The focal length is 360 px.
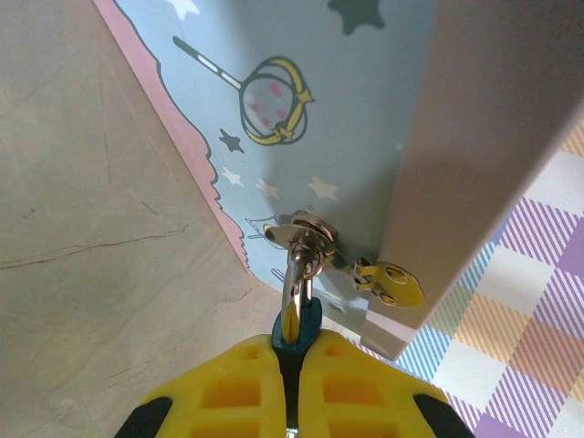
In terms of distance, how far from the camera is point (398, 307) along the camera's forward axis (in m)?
0.089

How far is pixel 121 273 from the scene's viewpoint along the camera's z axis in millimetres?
96

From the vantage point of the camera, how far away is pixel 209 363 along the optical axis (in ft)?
0.243

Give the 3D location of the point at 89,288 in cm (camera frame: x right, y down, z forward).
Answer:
(-4.9, 1.7, 8.8)

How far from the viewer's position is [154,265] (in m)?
0.107

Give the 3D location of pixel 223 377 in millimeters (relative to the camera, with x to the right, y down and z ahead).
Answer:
(-13, 31, 70)

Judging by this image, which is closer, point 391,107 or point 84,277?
point 391,107

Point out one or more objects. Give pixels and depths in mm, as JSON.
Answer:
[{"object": "pale blue tin", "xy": [310, 109], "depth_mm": 54}, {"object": "gold hasp plate", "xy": [392, 285], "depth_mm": 80}]

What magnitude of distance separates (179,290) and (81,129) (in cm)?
6.8

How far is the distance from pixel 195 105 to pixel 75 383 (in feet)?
0.273

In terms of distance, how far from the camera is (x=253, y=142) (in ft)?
0.229

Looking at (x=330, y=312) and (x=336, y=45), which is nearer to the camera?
(x=336, y=45)

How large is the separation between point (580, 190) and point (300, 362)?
671 mm

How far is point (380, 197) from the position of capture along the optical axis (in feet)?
0.197

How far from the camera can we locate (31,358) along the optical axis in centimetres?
8.2

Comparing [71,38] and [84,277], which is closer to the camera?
[71,38]

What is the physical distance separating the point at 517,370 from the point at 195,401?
26.64 inches

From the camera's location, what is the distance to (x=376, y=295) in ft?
0.294
